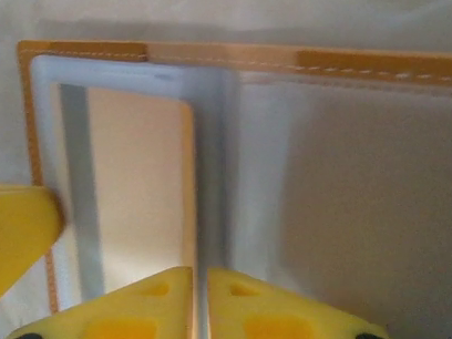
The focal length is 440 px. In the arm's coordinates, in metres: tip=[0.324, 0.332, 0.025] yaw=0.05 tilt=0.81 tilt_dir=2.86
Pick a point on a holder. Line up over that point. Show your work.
Holder: at (376, 65)
Going straight down, the gripper lands at: (241, 265)
Error right in the image: about 0.028 m
Error up in the image: about 0.049 m
Image right, in the arm's axes = (cos(yaw), sin(yaw)) = (cos(0.05), sin(0.05)) = (0.999, 0.050)
Image up, in the arm's axes = (-sin(yaw), cos(yaw)) = (-0.050, 0.999)
Move = error right * image right + error up * image up = 0.028 * (0.999, 0.050) + 0.049 * (-0.050, 0.999) = (0.026, 0.050) m
New position = tip + move = (0.324, 0.332) + (0.026, 0.050) = (0.350, 0.382) m
Length of the move = sqrt(0.026^2 + 0.050^2) = 0.056 m
Lined up before moving (within 0.02 m)? 0.056 >= 0.02, so no
